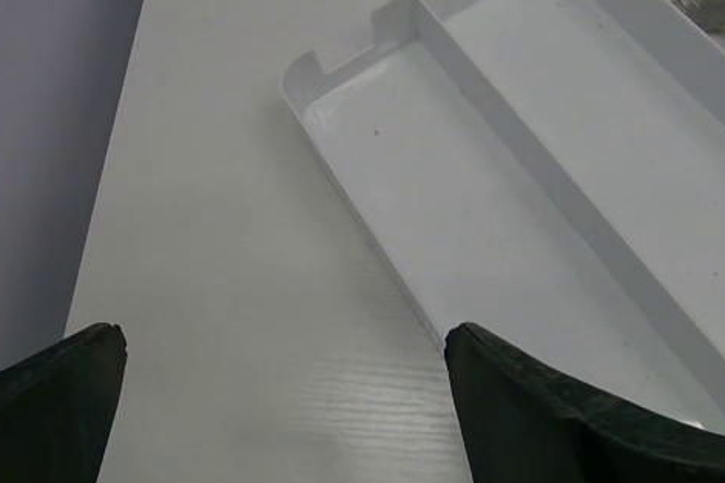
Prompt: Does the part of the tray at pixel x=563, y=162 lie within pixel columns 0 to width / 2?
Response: no

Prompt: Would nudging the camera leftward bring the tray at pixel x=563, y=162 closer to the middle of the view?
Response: no

